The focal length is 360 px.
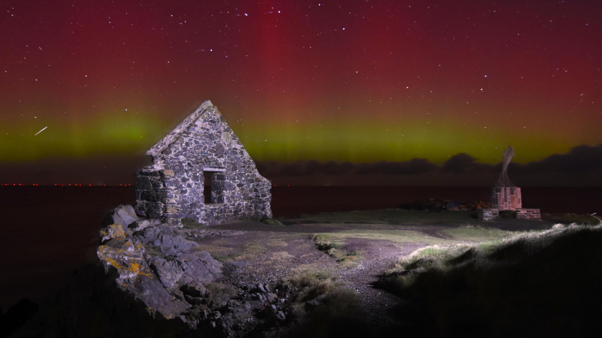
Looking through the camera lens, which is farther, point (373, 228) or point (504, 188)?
point (504, 188)

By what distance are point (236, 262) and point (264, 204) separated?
9119 millimetres

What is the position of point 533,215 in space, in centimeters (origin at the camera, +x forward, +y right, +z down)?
(1703, 1100, 223)

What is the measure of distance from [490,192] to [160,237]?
15930 mm

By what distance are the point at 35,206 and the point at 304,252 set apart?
2374 inches

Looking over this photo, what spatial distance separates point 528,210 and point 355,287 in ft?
50.6

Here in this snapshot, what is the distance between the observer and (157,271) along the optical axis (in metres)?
6.59

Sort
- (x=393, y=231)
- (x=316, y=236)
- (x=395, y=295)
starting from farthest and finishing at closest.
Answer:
1. (x=393, y=231)
2. (x=316, y=236)
3. (x=395, y=295)

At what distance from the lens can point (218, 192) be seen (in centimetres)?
1523

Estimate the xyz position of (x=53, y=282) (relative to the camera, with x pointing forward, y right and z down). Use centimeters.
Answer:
(1552, -1084, 497)

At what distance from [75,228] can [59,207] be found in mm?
26410

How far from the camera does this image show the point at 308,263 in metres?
7.39

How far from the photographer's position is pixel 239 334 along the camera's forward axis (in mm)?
4577

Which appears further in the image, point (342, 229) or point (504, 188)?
point (504, 188)

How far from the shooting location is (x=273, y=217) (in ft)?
70.0

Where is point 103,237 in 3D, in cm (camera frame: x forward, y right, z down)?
(848, -473, 165)

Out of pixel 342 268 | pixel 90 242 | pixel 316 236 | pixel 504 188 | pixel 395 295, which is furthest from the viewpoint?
pixel 90 242

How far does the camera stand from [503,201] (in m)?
17.8

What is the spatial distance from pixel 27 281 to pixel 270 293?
15718mm

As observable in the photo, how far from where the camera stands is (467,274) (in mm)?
4921

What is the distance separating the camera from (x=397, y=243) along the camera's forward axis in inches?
360

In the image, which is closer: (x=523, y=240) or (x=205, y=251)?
(x=523, y=240)

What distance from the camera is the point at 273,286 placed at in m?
5.96
